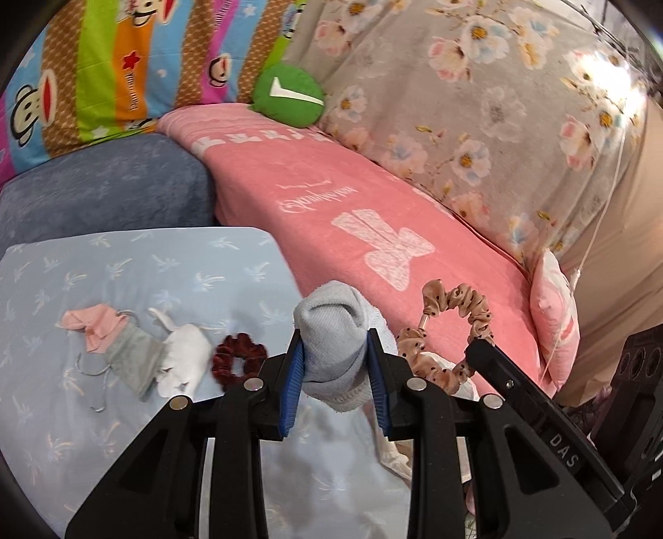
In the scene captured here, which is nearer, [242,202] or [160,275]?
[160,275]

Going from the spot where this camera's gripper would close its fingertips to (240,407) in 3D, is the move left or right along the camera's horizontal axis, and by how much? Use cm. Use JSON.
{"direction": "left", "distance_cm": 2.8}

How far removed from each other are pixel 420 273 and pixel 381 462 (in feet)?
1.32

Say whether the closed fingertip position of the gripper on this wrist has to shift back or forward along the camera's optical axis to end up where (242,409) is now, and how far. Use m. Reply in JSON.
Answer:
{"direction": "back", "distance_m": 0.067}

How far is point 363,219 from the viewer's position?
61.7 centimetres

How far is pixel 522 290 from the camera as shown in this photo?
2.423 ft

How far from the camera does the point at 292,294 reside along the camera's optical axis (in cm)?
42.8

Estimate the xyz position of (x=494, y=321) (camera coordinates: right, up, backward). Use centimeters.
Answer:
(39.6, -12.6, -54.8)

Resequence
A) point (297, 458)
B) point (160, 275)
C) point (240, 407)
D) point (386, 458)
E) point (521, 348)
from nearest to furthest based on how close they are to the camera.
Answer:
point (240, 407), point (297, 458), point (386, 458), point (160, 275), point (521, 348)

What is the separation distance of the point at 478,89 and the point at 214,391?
43.59 inches

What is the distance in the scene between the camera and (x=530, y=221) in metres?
0.76

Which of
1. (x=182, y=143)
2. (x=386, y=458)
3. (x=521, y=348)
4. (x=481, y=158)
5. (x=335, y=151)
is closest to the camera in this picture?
(x=386, y=458)

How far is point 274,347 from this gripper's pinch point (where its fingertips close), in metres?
0.24

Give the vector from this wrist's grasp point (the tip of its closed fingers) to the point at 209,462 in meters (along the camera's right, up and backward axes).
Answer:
(-0.136, -0.170, -0.059)

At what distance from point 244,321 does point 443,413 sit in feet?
1.10

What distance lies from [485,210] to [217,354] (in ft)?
3.24

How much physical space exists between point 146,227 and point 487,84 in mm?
1183

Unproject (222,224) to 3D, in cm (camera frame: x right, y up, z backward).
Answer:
(-34.5, 14.2, -70.5)

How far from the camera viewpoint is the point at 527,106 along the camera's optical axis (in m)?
0.57

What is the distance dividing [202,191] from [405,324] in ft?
2.11

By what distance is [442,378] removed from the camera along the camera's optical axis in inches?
5.67

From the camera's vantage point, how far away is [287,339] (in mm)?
361

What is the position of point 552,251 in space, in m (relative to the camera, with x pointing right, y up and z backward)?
(0.833, 0.077, -0.727)

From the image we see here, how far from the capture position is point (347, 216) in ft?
1.95

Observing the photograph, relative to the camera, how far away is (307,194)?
0.59 m

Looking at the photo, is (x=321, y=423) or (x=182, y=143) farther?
(x=182, y=143)

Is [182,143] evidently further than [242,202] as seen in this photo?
Yes
